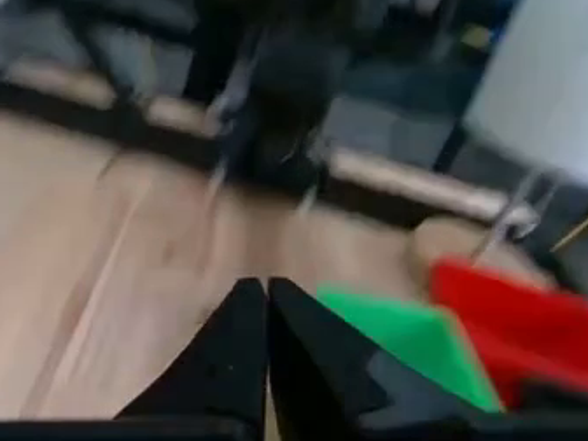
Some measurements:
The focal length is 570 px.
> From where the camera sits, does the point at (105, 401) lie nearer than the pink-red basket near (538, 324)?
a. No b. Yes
b
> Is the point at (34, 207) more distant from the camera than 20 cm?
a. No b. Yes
b
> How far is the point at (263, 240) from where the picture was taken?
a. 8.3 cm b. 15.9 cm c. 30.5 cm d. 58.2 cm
d
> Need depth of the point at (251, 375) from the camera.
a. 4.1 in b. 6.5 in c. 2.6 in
c
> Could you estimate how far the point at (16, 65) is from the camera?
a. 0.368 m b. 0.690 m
b
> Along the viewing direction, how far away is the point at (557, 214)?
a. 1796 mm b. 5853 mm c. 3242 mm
c
